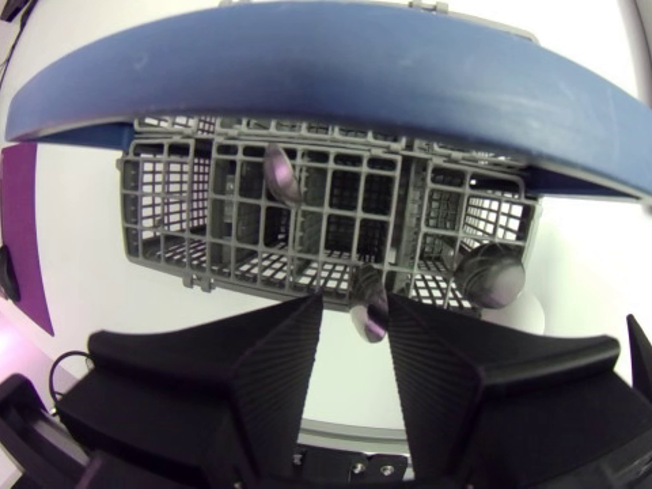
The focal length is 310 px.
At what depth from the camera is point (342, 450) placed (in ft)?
0.849

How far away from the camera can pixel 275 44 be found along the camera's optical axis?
0.101 ft

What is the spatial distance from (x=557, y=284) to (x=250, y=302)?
29.3cm

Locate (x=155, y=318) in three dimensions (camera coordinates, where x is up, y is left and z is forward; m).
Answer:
(-0.089, 0.200, 0.315)

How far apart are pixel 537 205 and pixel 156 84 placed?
0.142 m

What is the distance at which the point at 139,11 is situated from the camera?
25.0 cm

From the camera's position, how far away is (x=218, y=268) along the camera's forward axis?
0.156m

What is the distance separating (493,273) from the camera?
0.105 m

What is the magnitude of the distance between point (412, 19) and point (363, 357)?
0.282 m

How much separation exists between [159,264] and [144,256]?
14mm

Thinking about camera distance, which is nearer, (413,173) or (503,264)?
(503,264)

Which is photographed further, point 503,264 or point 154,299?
point 154,299

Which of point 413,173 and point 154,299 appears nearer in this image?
point 413,173

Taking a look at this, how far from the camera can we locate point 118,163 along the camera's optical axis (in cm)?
14.5

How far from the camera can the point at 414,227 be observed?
131 mm

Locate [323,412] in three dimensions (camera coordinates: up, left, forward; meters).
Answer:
(-0.181, 0.006, 0.297)

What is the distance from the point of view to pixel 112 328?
340mm
